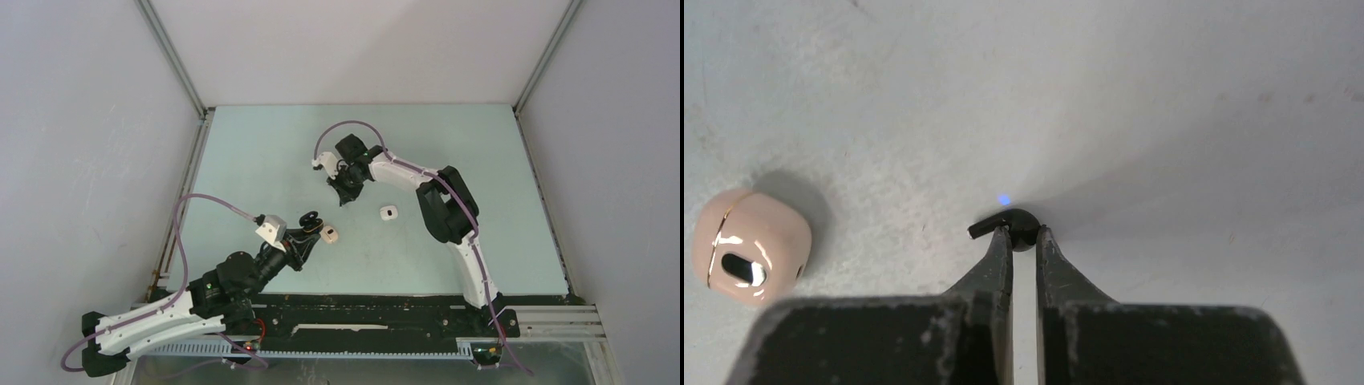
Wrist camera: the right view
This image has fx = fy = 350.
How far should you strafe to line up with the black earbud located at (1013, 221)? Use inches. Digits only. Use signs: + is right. -0.2
